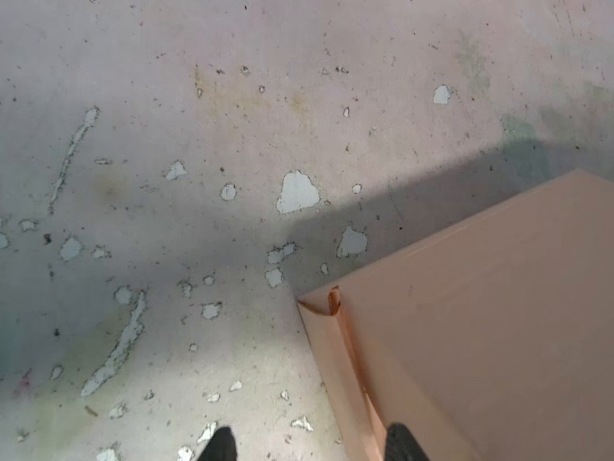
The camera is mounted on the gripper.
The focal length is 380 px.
<question>Which one is farther, camera-wise: the spot at pixel (443, 452) or the spot at pixel (263, 455)?</question>
<answer>spot at pixel (263, 455)</answer>
<question>Work out how far the spot at pixel (232, 211) is from the camera's viewpoint. [cm] Just the number.</question>
<answer>17.2</answer>
<question>Along the viewing direction, how far away is the spot at pixel (93, 196) in cm? Just the number.</question>
<answer>15.4</answer>
<question>In terms of distance to the camera, which is greater: the spot at pixel (10, 361) or the spot at pixel (430, 195)?</question>
<answer>spot at pixel (430, 195)</answer>
<question>Along the viewing direction, how far away is the spot at pixel (70, 85) in cm? Just the number.</question>
<answer>15.3</answer>
